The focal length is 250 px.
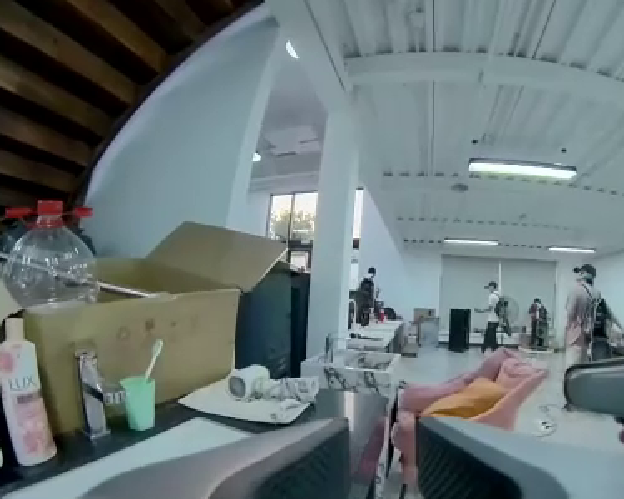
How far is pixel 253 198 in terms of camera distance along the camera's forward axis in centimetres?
552.2

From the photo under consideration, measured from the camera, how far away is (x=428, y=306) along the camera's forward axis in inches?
177.19

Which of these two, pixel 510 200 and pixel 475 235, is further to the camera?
pixel 475 235

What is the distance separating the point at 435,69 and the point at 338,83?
66.8 centimetres

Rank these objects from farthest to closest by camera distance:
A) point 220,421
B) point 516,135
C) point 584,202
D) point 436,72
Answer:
point 584,202 > point 516,135 > point 436,72 > point 220,421

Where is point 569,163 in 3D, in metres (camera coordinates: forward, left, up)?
(1.883, -2.781, 1.132)

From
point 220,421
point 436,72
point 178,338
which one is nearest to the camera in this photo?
point 220,421

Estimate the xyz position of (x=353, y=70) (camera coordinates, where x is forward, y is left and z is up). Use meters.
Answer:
(1.671, -0.238, 1.313)

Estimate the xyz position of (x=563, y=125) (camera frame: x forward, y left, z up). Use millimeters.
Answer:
(1499, -2153, 1270)

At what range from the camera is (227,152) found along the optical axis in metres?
1.177

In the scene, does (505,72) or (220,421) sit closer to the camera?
(220,421)

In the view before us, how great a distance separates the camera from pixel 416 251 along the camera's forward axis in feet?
15.744

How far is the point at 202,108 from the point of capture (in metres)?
1.361

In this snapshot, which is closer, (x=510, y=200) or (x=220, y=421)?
(x=220, y=421)

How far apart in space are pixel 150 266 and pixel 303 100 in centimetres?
255.8

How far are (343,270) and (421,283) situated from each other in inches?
139.32

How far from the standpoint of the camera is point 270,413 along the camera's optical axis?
18.31 inches

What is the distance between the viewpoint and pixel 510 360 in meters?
1.028

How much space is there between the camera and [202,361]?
0.644m

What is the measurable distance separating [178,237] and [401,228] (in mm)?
4242

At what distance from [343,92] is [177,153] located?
120.7 centimetres

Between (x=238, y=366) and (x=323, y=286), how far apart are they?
2.505 feet

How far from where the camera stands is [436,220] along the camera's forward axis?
4343 millimetres
